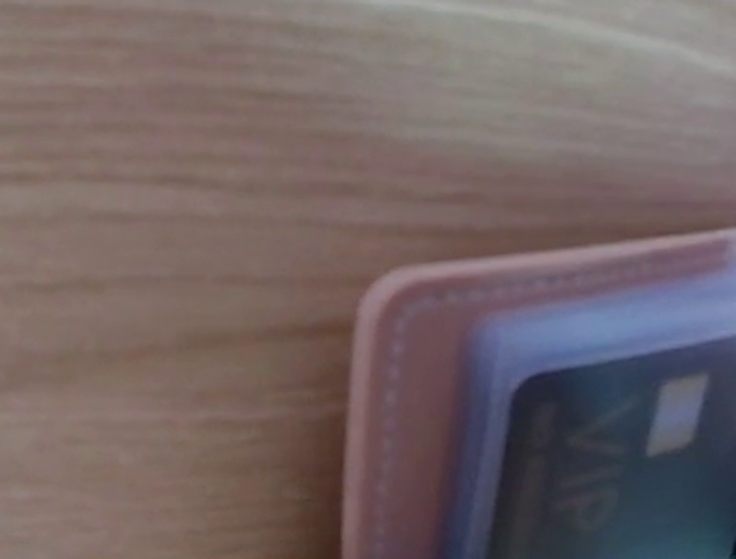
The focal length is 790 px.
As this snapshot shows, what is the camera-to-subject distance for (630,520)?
10.0 cm

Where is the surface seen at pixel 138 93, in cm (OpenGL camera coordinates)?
(-2.4, 1.9, -7.6)

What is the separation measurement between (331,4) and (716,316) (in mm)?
63

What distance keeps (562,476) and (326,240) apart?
4.0 cm

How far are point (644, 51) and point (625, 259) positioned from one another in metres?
0.03

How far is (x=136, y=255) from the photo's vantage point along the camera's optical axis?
8.1 cm

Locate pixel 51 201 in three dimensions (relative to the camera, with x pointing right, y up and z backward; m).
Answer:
(-0.033, 0.008, -0.076)

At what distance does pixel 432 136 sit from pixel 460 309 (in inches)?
0.83

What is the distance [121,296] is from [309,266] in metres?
0.02

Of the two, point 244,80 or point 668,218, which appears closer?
point 244,80

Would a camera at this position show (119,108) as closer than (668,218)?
Yes

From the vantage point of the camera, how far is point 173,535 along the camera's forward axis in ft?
0.30

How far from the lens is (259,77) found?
0.08 meters

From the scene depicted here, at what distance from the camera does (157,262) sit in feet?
0.27

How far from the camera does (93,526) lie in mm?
87

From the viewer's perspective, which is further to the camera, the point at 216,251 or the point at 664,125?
the point at 664,125

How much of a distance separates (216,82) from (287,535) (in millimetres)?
58

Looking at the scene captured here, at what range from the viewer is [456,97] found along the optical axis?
9.1cm

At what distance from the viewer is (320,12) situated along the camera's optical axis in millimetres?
81

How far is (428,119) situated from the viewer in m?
0.09

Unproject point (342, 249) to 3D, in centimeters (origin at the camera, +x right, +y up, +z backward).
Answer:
(-0.3, 0.3, -9.1)
